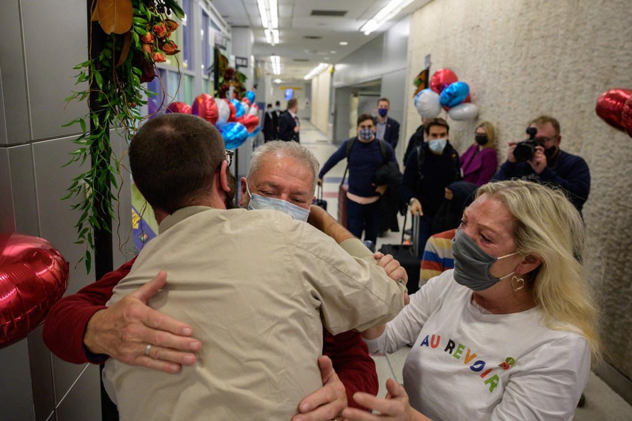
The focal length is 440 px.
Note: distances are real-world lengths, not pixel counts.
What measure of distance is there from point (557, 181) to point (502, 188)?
6.20ft

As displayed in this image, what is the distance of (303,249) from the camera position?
891mm

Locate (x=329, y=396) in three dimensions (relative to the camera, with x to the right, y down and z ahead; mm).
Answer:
(28, 394, 927)

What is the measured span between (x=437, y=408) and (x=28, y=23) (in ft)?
5.97

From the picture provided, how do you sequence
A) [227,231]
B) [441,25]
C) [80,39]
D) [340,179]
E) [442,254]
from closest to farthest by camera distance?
1. [227,231]
2. [80,39]
3. [442,254]
4. [441,25]
5. [340,179]

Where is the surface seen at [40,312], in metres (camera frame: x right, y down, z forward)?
(-0.72, 0.27, 1.14)

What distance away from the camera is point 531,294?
1439 mm

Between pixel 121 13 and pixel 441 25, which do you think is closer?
pixel 121 13

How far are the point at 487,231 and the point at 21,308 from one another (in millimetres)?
1364

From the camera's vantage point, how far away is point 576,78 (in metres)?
3.62

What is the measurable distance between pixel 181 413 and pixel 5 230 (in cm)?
96

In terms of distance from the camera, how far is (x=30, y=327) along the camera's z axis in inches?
44.4

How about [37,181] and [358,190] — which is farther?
[358,190]

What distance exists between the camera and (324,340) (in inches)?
48.9

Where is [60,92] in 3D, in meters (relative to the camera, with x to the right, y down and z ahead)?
(-0.98, -0.45, 1.68)

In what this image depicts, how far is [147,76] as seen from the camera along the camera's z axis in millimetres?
1678

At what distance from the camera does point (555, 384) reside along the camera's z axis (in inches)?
47.6

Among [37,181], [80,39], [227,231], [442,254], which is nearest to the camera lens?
[227,231]

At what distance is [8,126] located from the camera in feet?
4.42

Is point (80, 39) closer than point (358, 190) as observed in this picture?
Yes

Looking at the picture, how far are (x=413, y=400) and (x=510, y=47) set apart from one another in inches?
181

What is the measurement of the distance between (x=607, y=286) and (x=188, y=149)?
3324mm

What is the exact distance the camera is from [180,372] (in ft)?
2.74
